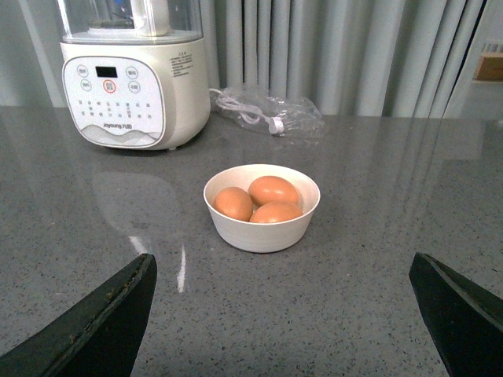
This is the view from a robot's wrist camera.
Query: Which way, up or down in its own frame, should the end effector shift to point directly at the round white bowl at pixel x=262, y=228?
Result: down
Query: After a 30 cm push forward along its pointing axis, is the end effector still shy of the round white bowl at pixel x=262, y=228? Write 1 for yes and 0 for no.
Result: 0
